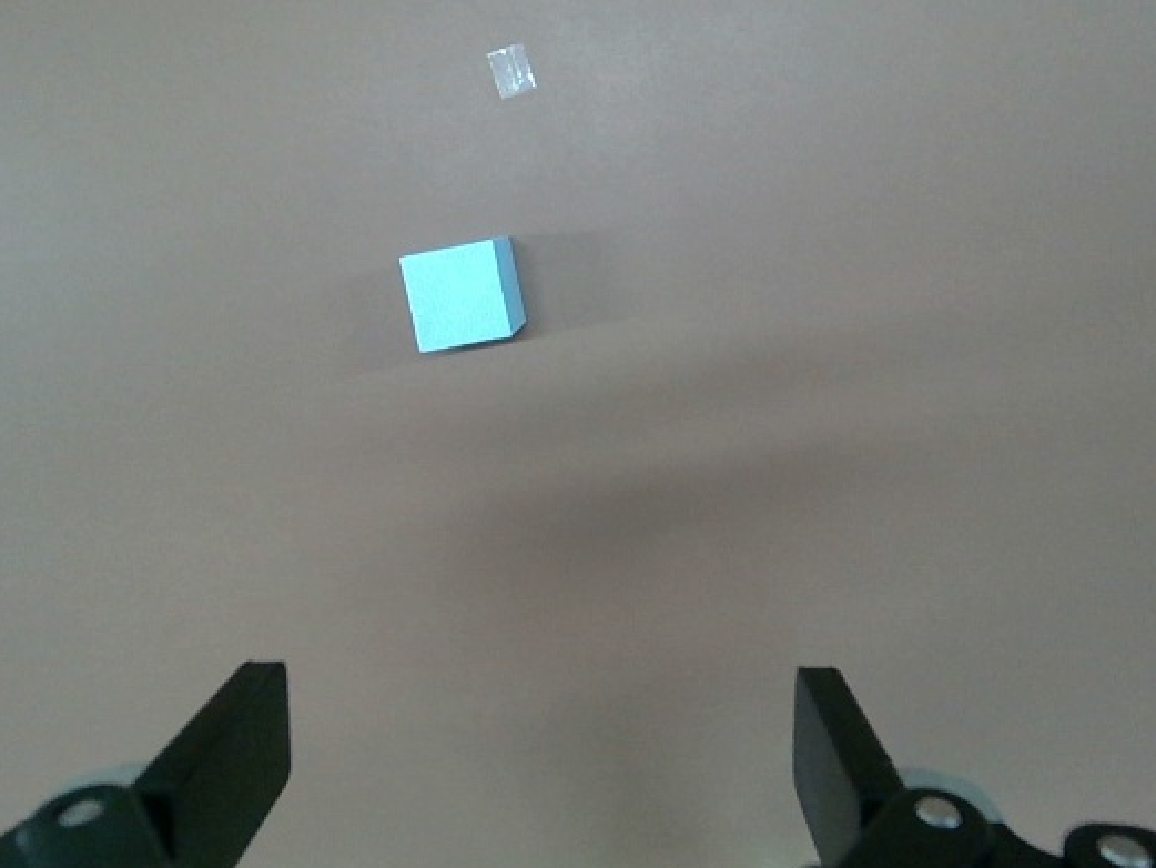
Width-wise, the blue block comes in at 0.067 m.
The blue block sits 0.519 m from the camera.
